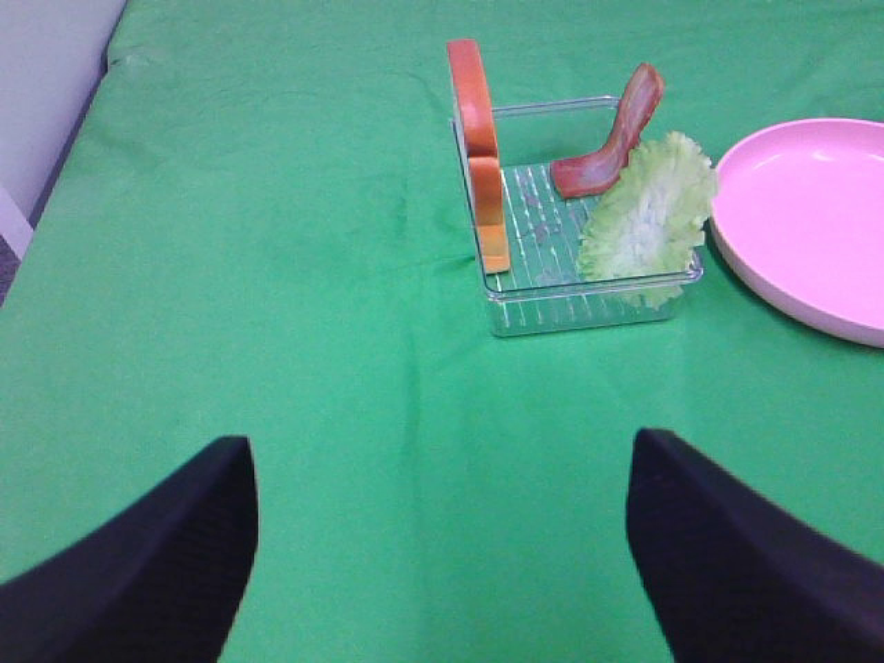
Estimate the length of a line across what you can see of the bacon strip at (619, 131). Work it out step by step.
Physical size ≈ 10.7 cm
Opposite edges: (562, 196), (663, 83)
Size in the image = √((663 − 562)² + (196 − 83)²) = 152 px
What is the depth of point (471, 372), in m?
0.429
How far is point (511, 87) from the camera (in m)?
0.632
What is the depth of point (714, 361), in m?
0.428
